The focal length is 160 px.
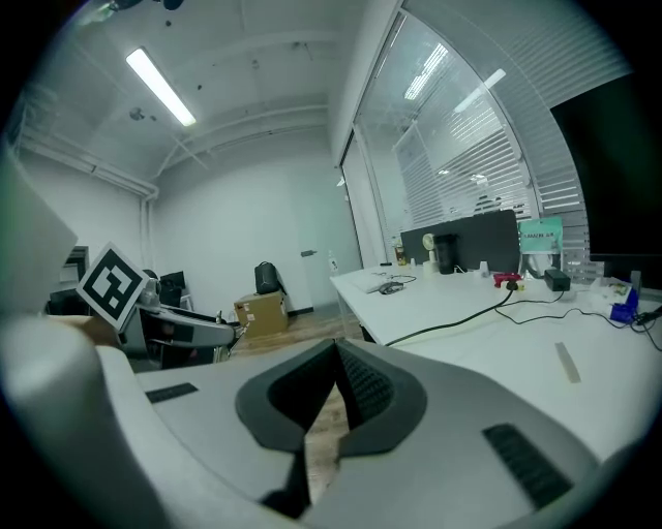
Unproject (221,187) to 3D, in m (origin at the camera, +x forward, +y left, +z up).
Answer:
(2.220, 1.934, 1.345)

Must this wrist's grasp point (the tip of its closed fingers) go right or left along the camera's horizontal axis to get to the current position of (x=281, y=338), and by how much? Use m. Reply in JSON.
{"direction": "left", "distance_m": 0.674}

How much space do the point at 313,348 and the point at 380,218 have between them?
154.4 centimetres

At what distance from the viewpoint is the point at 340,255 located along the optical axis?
2393 millimetres

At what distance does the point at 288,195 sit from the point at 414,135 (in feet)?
6.576

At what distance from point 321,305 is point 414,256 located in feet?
5.664

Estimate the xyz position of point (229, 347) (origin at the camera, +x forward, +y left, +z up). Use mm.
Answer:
(167, 135, -108)

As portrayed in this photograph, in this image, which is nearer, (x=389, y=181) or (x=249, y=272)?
(x=389, y=181)

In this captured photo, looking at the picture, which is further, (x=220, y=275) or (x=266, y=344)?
(x=220, y=275)

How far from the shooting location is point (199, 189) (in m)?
2.164

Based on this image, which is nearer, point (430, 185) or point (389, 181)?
point (430, 185)

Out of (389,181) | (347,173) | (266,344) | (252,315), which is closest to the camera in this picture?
(389,181)

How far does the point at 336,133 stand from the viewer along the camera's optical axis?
194.0 centimetres

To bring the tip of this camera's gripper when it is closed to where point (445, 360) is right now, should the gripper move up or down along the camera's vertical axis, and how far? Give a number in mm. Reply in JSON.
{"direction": "down", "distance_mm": 111}

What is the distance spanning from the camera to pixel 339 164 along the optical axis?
2.291m

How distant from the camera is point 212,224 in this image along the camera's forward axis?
223.6cm

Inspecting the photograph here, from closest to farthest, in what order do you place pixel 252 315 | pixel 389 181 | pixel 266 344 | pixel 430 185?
pixel 430 185, pixel 389 181, pixel 266 344, pixel 252 315

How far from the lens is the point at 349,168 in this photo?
210.8cm

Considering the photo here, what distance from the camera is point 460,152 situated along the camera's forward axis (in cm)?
52.1

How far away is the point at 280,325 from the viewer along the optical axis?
208.9cm

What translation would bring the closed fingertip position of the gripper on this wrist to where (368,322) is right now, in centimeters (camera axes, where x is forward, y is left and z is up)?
(31.6, -10.8, -11.2)

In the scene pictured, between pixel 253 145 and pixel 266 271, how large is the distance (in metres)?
2.299

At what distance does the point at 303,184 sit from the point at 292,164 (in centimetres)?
43.6

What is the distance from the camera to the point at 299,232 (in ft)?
7.643

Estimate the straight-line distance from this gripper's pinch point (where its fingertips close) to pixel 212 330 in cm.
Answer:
13.8

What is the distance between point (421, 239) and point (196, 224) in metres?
3.290

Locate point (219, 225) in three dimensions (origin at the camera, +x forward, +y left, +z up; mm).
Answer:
(2251, 1902, 655)
